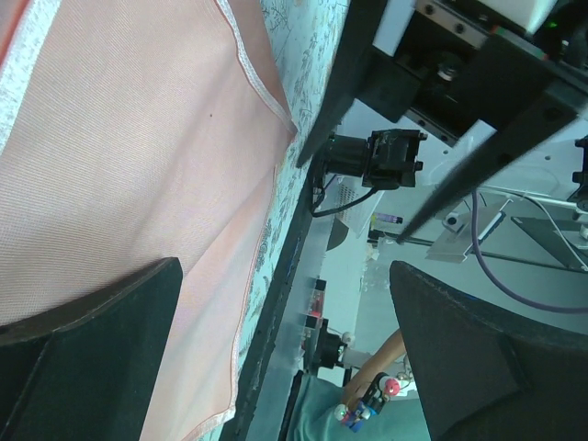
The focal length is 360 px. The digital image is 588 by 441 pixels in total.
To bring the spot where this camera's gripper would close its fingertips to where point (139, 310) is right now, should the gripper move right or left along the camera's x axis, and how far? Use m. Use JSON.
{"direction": "left", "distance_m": 0.044}

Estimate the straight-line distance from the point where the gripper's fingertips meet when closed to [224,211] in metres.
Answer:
0.071

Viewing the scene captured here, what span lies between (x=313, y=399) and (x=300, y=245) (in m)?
0.690

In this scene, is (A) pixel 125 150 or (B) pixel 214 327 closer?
(A) pixel 125 150

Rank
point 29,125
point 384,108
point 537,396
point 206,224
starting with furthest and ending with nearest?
1. point 384,108
2. point 206,224
3. point 29,125
4. point 537,396

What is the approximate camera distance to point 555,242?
97.5 cm

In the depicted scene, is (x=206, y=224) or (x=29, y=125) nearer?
(x=29, y=125)

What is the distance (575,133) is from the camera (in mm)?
432

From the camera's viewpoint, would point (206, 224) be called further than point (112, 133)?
Yes

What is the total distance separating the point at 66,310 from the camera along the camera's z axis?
0.293 feet

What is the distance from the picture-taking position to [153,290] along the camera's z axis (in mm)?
122

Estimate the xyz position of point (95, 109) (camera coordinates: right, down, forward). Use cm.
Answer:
(-5.4, -3.2, 10.1)

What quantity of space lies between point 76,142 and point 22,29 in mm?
28

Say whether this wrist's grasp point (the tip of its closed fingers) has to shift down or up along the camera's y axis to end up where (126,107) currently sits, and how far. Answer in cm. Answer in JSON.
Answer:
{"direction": "up", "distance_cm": 5.5}

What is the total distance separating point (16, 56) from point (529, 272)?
3.552 m

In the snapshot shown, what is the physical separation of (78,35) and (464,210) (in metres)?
1.133

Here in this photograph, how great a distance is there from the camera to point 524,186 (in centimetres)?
46.8

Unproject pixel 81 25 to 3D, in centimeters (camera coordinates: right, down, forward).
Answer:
(-5.3, -5.1, 9.1)

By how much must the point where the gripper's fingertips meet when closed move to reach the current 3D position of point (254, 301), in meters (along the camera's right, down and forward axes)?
(-0.027, 0.052, 0.176)

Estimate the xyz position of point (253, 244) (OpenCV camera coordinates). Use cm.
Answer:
(-2.6, 1.7, 28.5)

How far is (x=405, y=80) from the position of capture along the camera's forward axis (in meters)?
0.242

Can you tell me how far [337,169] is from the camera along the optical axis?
56.6 centimetres

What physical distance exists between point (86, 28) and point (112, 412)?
101mm

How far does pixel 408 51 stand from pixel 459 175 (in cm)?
8.8

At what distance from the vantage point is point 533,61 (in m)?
0.180

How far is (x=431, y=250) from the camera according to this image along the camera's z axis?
1.211 m

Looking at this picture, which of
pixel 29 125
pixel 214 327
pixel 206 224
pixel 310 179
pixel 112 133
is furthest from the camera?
pixel 310 179
